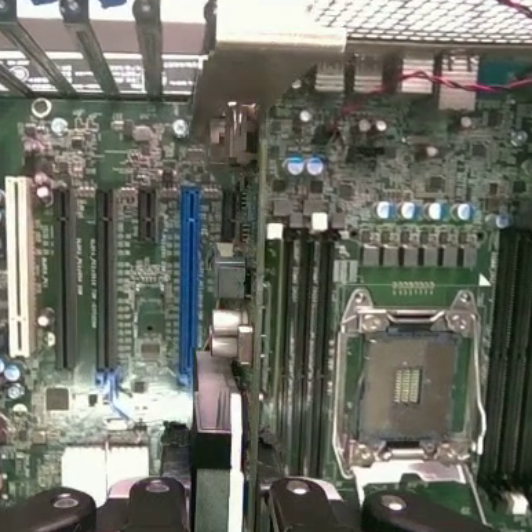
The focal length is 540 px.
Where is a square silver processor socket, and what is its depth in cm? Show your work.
Location: (407, 387)
Opposite edges: (405, 457), (407, 307)
Span in the image = √((407 - 405)² + (457 - 307)²) = 150 px
Physical span ≈ 8.0 cm
Depth = focal length × physical span / span in the image = 540 × 8.0 / 150 = 28.8 cm
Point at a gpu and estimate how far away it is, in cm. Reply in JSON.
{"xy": [215, 469], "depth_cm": 12.2}
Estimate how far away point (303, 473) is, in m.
0.286
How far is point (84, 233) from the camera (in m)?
0.268
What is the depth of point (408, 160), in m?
0.270
